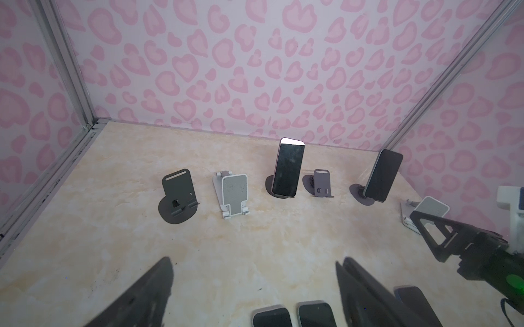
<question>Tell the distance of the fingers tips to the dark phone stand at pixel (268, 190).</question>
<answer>45.0 centimeters</answer>
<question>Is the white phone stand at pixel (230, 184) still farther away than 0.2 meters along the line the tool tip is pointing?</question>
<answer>Yes</answer>
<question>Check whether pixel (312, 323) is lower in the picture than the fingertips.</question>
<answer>Yes</answer>
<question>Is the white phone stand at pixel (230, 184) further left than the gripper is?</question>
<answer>Yes</answer>
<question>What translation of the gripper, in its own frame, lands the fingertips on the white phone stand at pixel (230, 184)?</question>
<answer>5.4 centimeters to the left; 14.8 centimeters down; 30.6 centimeters forward</answer>
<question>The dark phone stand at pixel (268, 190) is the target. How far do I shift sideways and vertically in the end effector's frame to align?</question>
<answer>4.4 centimeters to the right; 22.1 centimeters down</answer>
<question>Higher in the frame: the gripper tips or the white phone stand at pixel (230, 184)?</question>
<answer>The white phone stand at pixel (230, 184)</answer>
